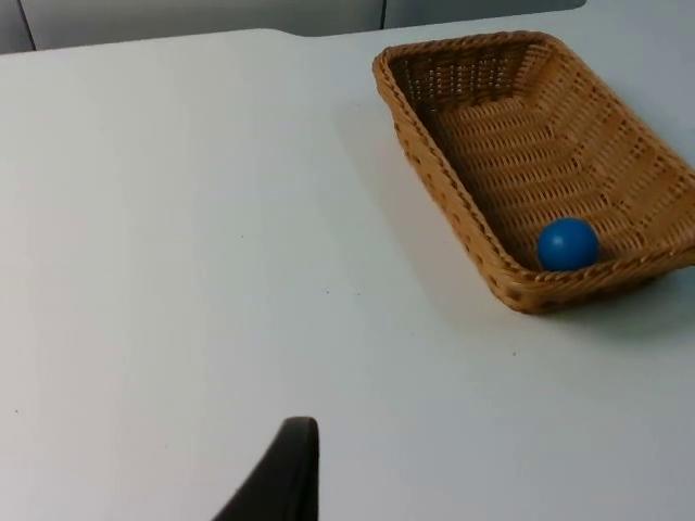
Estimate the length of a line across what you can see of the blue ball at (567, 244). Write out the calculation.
Physical size: about 4.4 cm
Edges: (538, 244), (598, 244)
Size in the image = 598 - 538 = 60 px
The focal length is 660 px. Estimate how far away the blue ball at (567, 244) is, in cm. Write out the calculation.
Distance from the camera = focal length * physical size / size in the image = 660 * 4.4 / 60 = 48.4 cm
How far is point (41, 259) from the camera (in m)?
0.508
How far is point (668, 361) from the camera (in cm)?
47.7
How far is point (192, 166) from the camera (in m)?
0.591
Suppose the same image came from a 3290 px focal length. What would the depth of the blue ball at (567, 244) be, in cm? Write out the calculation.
Distance from the camera = focal length * physical size / size in the image = 3290 * 4.4 / 60 = 241.3 cm
